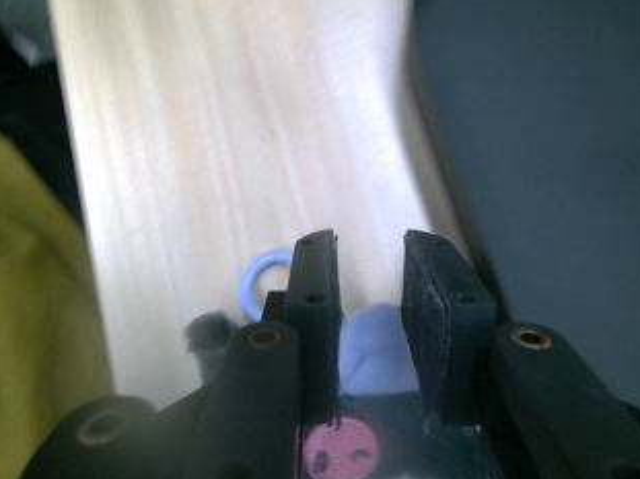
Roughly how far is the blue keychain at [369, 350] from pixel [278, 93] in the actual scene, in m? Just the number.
0.10
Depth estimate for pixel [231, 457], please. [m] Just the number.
0.05
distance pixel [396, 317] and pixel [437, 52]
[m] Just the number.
0.10
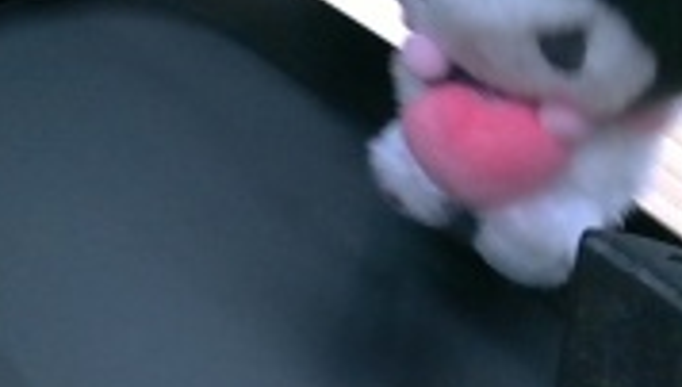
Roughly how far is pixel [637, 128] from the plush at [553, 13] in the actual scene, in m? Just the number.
0.03
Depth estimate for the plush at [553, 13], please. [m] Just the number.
0.16
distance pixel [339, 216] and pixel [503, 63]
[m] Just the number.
0.09
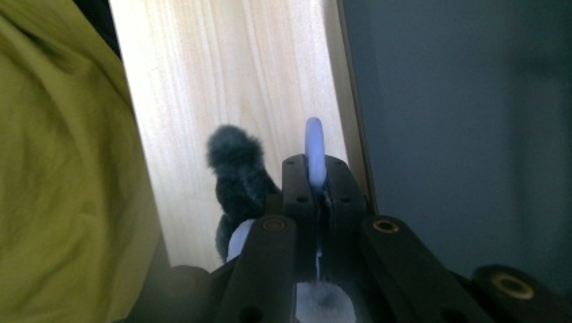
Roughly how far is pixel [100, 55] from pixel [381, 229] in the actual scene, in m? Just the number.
0.28
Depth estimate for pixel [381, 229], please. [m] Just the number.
0.07
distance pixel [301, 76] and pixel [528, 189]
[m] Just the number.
0.15
